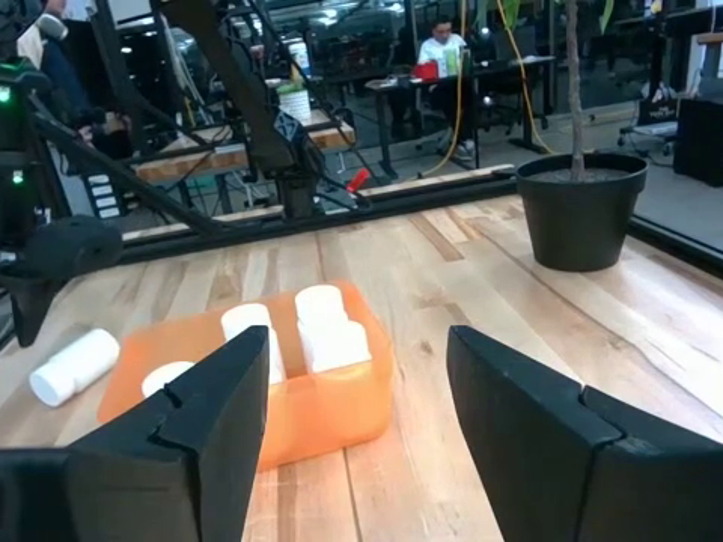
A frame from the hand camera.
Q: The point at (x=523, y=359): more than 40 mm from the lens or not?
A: yep
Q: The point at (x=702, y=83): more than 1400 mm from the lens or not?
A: yep
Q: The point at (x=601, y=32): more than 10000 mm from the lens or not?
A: nope
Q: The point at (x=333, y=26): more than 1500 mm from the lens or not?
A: yep
